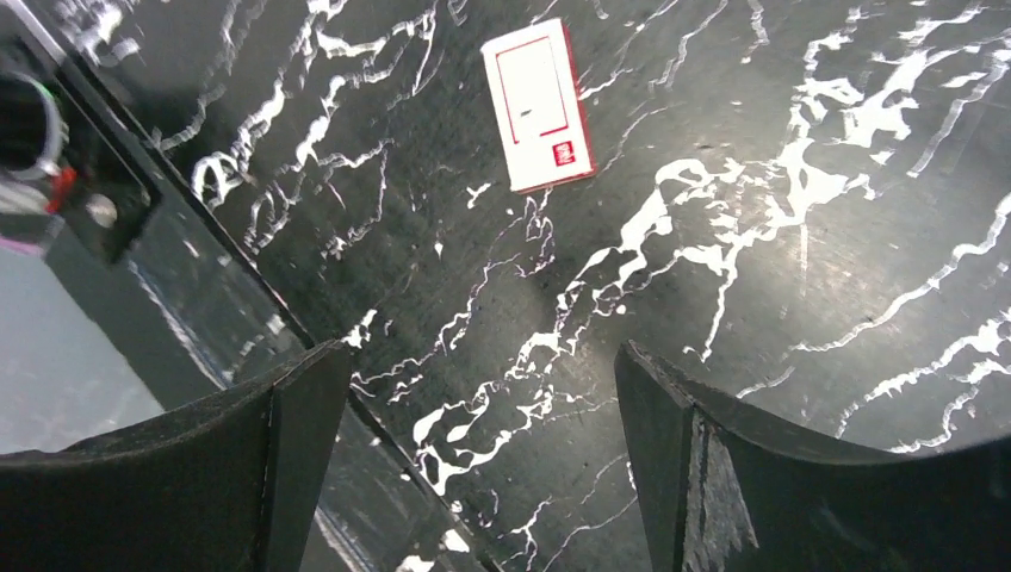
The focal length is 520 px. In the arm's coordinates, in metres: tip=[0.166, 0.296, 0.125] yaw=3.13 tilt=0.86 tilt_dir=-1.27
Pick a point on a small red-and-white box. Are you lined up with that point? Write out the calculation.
Small red-and-white box: pixel (528, 56)
Where the gripper would land, going straight down: (562, 311)
Offset right in the picture ~ -0.011 m
Offset up in the picture ~ 0.117 m
Picture right, in the arm's axes = (cos(yaw), sin(yaw)) = (cos(3.13), sin(3.13)) = (-1.000, 0.012)
Picture up, in the arm's axes = (-sin(yaw), cos(yaw)) = (-0.012, -1.000)
Move = offset right * picture right + offset up * picture up = -0.011 * (-1.000, 0.012) + 0.117 * (-0.012, -1.000) = (0.010, -0.117) m
New position = tip + move = (0.166, 0.296) + (0.010, -0.117) = (0.176, 0.179) m
Distance to move = sqrt(0.010**2 + (-0.117)**2) = 0.117 m
Lined up (within 0.02 m)? 0.117 >= 0.02, so no
